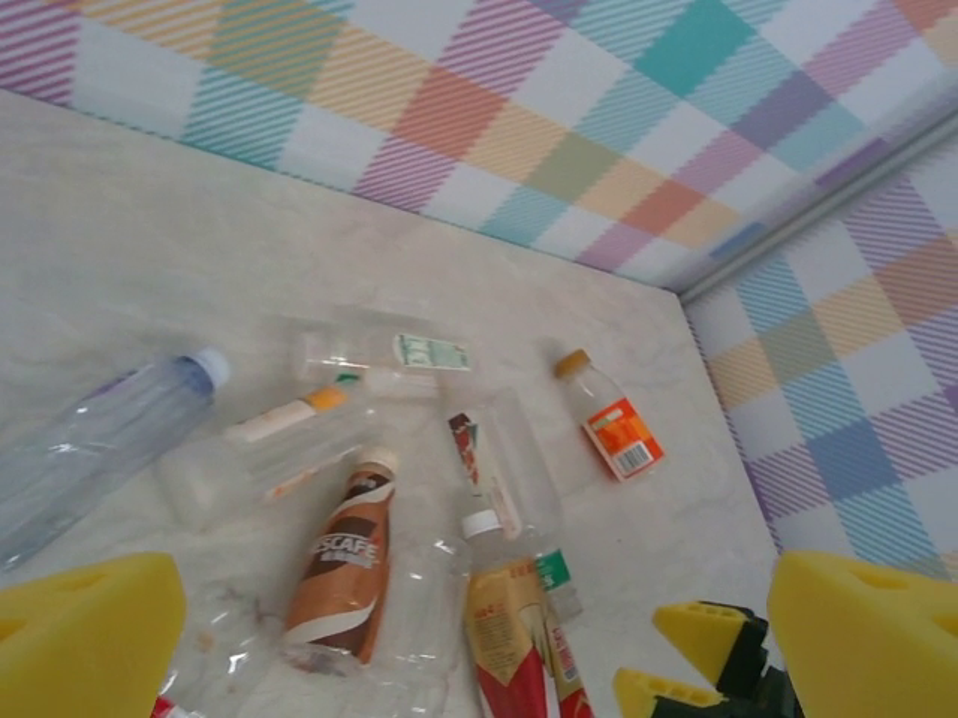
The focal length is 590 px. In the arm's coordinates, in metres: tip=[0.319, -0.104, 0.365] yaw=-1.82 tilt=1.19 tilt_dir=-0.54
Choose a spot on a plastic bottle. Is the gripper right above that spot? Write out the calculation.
Plastic bottle: at (62, 467)
Going straight down, the gripper lands: below the picture
Offset right in the picture ≈ -0.073 m
Offset up in the picture ≈ 0.119 m
Picture right, in the arm's axes = (cos(yaw), sin(yaw)) = (cos(-1.82), sin(-1.82)) = (-0.247, -0.969)
Picture up, in the arm's axes = (-sin(yaw), cos(yaw)) = (0.969, -0.247)
Move = offset right × picture right + offset up × picture up = -0.073 × (-0.247, -0.969) + 0.119 × (0.969, -0.247) = (0.133, 0.041) m
New position = tip + move = (0.319, -0.104) + (0.133, 0.041) = (0.452, -0.063) m
Distance to move = √(0.133² + 0.041²) = 0.139 m
Lined up (within 0.02 m)? 0.139 ≥ 0.02, so no
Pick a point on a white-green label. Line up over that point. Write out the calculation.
White-green label: at (416, 352)
Going straight down, the gripper lands: below the picture
Offset right in the picture ≈ 0.135 m
Offset up in the picture ≈ 0.278 m
Picture right, in the arm's axes = (cos(yaw), sin(yaw)) = (cos(-1.82), sin(-1.82)) = (-0.247, -0.969)
Picture up, in the arm's axes = (-sin(yaw), cos(yaw)) = (0.969, -0.247)
Move = offset right × picture right + offset up × picture up = 0.135 × (-0.247, -0.969) + 0.278 × (0.969, -0.247) = (0.236, -0.199) m
New position = tip + move = (0.319, -0.104) + (0.236, -0.199) = (0.555, -0.303) m
Distance to move = √(0.236² + (-0.199)²) = 0.309 m
Lined up before moving (within 0.02 m)? 0.309 ≥ 0.02, so no
